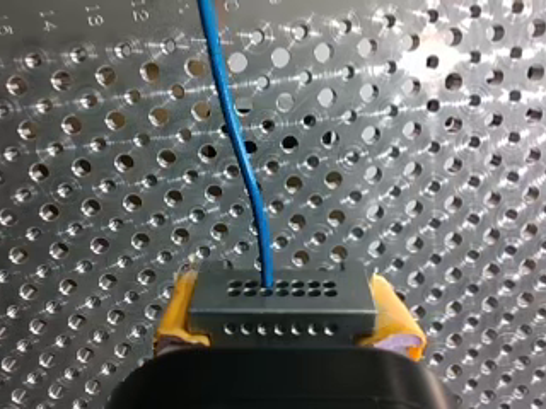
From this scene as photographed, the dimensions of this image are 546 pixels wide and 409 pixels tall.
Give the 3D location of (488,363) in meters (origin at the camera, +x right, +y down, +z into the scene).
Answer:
(0.125, 0.092, 0.295)

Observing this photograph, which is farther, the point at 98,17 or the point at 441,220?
the point at 441,220

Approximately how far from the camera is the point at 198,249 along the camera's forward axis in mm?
262

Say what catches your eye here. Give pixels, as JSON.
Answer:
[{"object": "connector", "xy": [282, 302]}]

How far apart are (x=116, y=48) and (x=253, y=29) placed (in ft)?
0.203

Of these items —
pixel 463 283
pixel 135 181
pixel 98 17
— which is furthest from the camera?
pixel 463 283

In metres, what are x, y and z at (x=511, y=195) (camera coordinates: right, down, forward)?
(0.122, -0.005, 0.264)

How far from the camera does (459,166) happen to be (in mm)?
260

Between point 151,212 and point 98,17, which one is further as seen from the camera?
point 151,212

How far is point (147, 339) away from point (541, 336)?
0.219 m

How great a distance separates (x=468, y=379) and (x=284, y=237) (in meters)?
0.138

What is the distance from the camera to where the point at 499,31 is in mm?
242

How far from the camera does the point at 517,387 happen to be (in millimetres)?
298

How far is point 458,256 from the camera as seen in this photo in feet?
0.892

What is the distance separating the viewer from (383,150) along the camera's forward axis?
0.834 feet

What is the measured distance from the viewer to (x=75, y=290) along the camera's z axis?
26.4 centimetres

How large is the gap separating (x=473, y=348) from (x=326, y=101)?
16.2 centimetres

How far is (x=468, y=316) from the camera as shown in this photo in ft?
0.926
